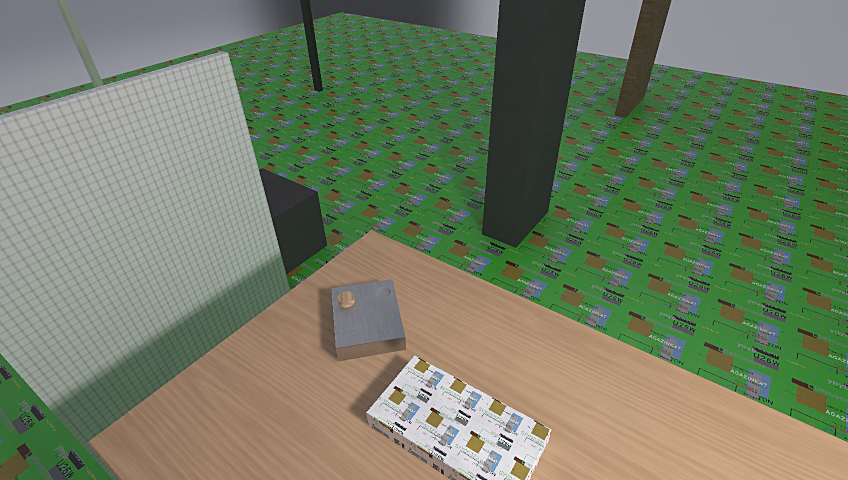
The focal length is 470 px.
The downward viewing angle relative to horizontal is 38°.
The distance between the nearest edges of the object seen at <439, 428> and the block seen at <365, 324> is 0.04 metres.
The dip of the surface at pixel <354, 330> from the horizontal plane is 0°.
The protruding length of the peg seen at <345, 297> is 0.01 metres.
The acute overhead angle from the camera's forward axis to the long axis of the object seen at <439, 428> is 55°.
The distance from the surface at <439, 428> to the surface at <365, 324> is 0.20 metres.
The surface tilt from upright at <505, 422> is 90°.
